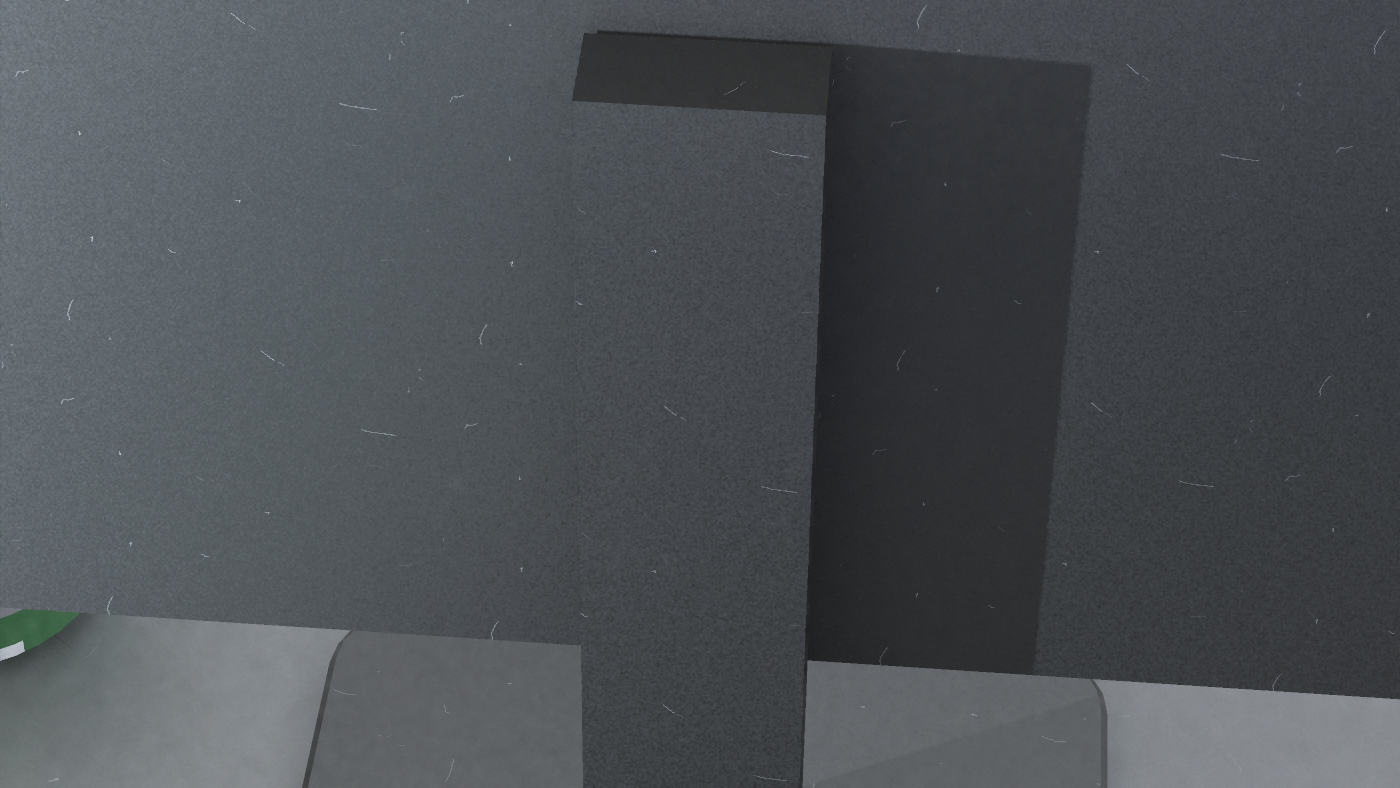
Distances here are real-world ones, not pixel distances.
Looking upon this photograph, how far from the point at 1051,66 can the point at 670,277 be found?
97 millimetres

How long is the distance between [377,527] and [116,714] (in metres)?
0.158

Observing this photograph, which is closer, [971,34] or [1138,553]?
[971,34]

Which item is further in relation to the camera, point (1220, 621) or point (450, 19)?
point (1220, 621)

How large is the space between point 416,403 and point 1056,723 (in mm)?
234

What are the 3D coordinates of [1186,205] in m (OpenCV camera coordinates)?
(0.110, -0.043, 0.843)

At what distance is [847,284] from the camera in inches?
34.11

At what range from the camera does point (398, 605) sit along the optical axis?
948 millimetres

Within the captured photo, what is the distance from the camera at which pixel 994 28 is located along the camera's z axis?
2.674ft

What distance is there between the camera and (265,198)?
2.833 feet

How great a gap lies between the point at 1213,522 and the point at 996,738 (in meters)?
0.149

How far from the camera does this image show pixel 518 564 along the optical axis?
3.068 ft

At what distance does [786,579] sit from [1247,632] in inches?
4.81

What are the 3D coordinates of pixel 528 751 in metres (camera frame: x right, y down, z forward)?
(-0.047, 0.099, 1.029)

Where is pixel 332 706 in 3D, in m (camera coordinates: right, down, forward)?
(-0.103, 0.087, 1.041)

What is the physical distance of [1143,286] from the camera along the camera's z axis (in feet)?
2.819

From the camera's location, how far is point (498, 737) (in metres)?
1.032

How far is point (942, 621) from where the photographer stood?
3.071ft

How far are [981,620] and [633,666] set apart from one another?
3.51 inches

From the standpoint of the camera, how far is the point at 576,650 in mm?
1058
